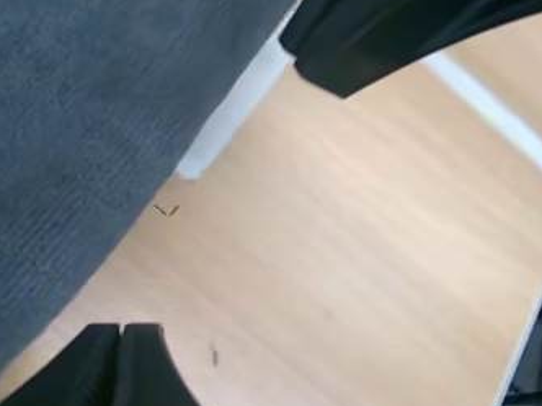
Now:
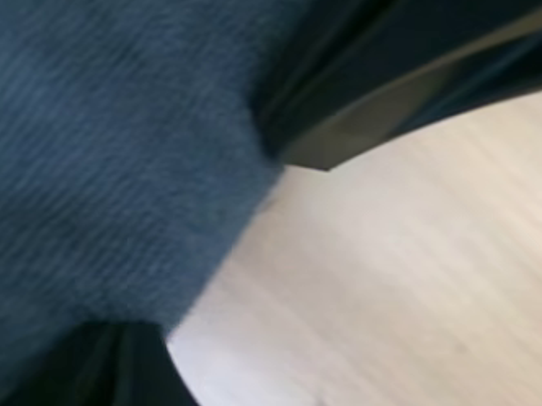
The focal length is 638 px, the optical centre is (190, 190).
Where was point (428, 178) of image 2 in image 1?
[298, 188]
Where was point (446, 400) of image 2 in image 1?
[314, 352]
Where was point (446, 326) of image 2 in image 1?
[314, 297]
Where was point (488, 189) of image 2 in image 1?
[348, 196]
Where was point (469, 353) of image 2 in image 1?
[333, 317]
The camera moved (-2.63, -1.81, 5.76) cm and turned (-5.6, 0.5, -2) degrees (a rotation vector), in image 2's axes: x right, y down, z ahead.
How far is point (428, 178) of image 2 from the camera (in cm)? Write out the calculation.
Match in image 1: (298, 188)
Lens distortion: small
Corrected for the turn = (298, 188) rotated by (5.6, -0.5, 2) degrees = (294, 129)
Disparity in x = 294 - 428 = -134 px
Pixels from centre = 294 - 190 = 104 px
Depth = (focal length * move right - pixels from centre * move ahead) / disparity = (638 * (-2.63) - 104 * 5.76) / (-134) = (-1677.94 - 599.04) / (-134) = -2276.98 / (-134) = 17.0 cm
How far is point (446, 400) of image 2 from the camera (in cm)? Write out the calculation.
Match in image 1: (314, 352)
Lens distortion: small
Corrected for the turn = (314, 352) rotated by (5.6, -0.5, 2) degrees = (301, 291)
Disparity in x = 301 - 446 = -145 px
Pixels from centre = 301 - 190 = 111 px
Depth = (focal length * move right - pixels from centre * move ahead) / disparity = (638 * (-2.63) - 111 * 5.76) / (-145) = (-1677.94 - 639.36) / (-145) = -2317.3 / (-145) = 16.0 cm
